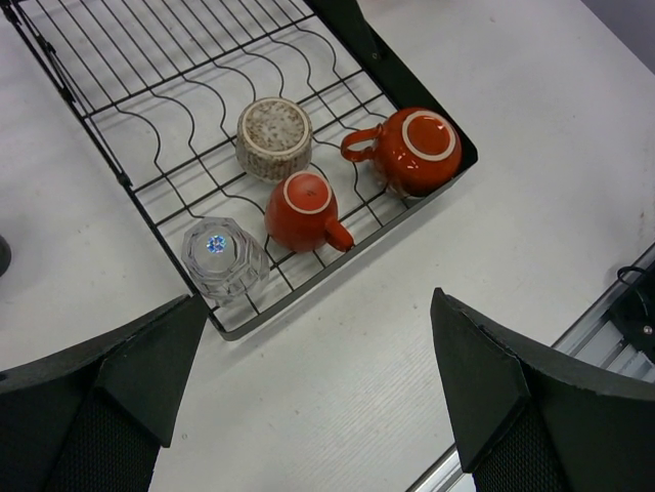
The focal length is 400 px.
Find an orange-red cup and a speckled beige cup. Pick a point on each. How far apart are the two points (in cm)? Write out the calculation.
Orange-red cup: pixel (301, 219), depth ≈ 31.3 cm
Speckled beige cup: pixel (273, 128), depth ≈ 34.9 cm
Gap in the image plane ≈ 8.7 cm
Depth gap = 34.9 - 31.3 = 3.6 cm
Distance = sqrt(gap in the image plane^2 + depth gap^2) = sqrt(8.7^2 + 3.6^2) = 9.4 cm
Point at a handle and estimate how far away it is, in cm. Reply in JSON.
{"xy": [338, 236], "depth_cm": 33.1}
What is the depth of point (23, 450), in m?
0.068
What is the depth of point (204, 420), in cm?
32.7
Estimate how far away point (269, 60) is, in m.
0.445
